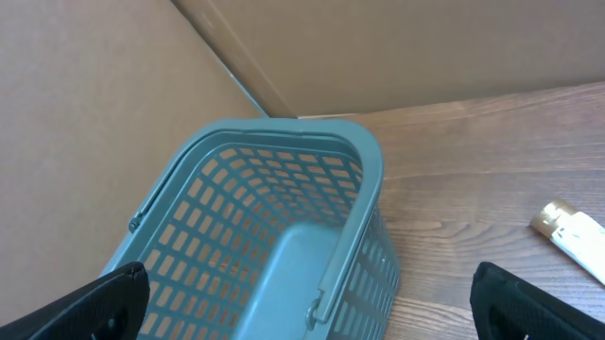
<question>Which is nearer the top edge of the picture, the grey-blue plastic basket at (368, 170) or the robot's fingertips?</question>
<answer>The grey-blue plastic basket at (368, 170) is nearer the top of the picture than the robot's fingertips.</answer>
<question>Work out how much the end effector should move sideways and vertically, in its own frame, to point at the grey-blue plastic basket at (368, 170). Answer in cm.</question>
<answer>To center the grey-blue plastic basket at (368, 170) on the tool axis, the gripper moves 5.4 cm right and 4.0 cm down.</answer>
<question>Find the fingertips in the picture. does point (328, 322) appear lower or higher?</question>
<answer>In the picture, point (328, 322) appears lower than the fingertips.</answer>
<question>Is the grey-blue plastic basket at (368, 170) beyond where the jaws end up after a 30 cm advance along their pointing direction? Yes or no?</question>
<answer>No.</answer>
